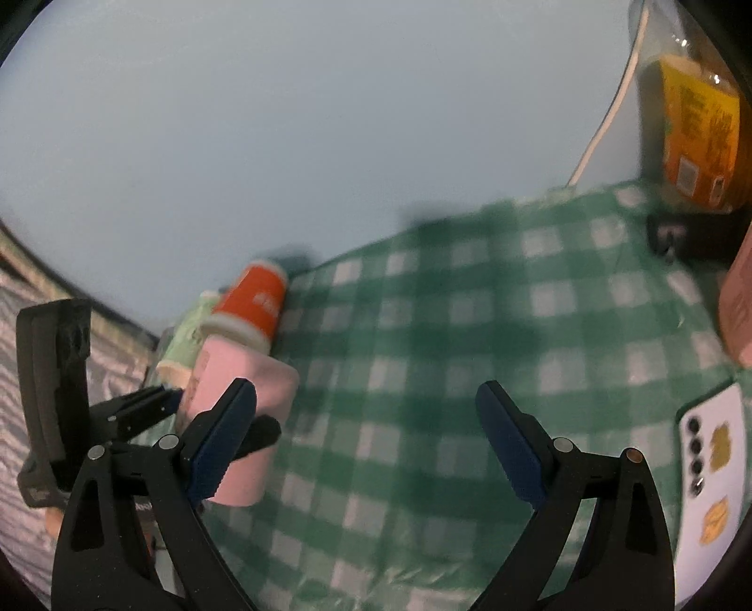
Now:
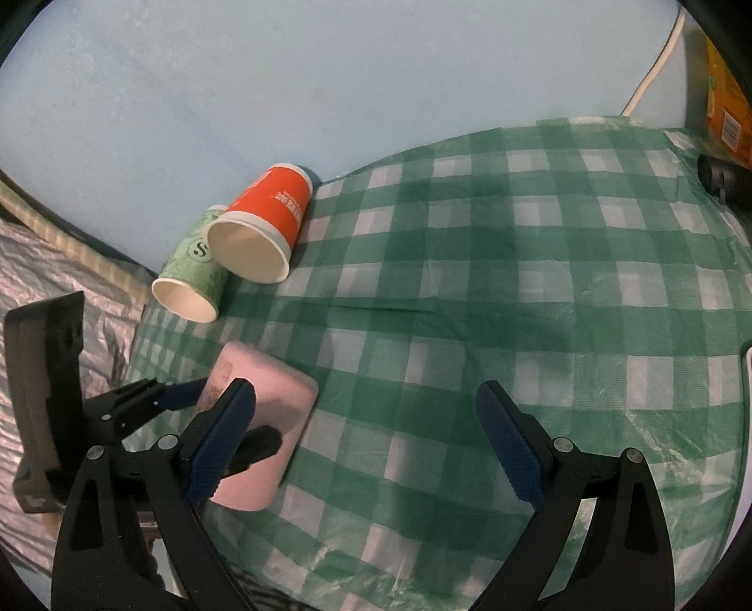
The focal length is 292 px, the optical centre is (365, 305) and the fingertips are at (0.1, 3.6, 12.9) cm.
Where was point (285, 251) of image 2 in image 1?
[264, 346]
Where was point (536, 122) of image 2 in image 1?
[481, 207]
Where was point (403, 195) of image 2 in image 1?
[361, 290]
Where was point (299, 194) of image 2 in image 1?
[275, 291]
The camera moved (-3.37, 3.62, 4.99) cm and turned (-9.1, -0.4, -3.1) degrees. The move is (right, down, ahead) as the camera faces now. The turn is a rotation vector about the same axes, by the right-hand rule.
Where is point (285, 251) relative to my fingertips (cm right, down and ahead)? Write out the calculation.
Match in image 1: (264, 346)
Lens distortion: too large to triangulate
Depth ≈ 23.5 cm
Right of the camera ≈ -6.7 cm
Down from the camera ≈ -4.5 cm
Offset = (right, down, depth) − fingertips = (-6.7, -4.5, 23.5) − (0.1, 3.6, 12.9) = (-6.8, -8.1, 10.6) cm
Between the fingers? no
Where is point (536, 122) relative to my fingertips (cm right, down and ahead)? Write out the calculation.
Match in image 1: (481, 207)
Lens distortion: too large to triangulate
Depth ≈ 19.6 cm
Right of the camera ≈ 15.9 cm
Down from the camera ≈ -17.1 cm
Offset = (right, down, depth) − fingertips = (15.9, -17.1, 19.6) − (0.1, 3.6, 12.9) = (15.8, -20.7, 6.7) cm
Between the fingers? no
